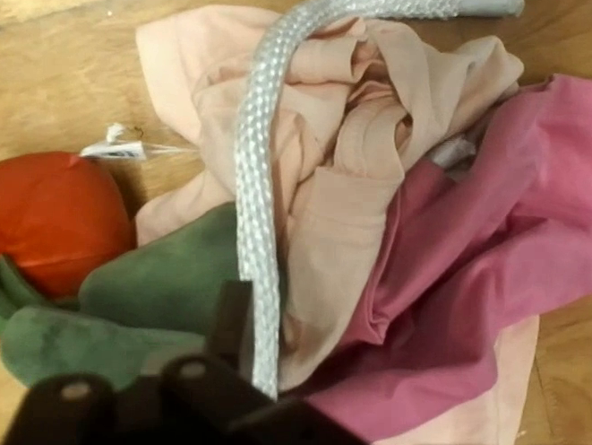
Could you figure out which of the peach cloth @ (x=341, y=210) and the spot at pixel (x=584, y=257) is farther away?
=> The spot at pixel (x=584, y=257), I'd say.
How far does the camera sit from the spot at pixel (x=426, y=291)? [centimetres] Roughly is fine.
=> Looks like 29 cm.
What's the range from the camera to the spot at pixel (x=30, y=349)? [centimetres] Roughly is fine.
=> Approximately 23 cm.
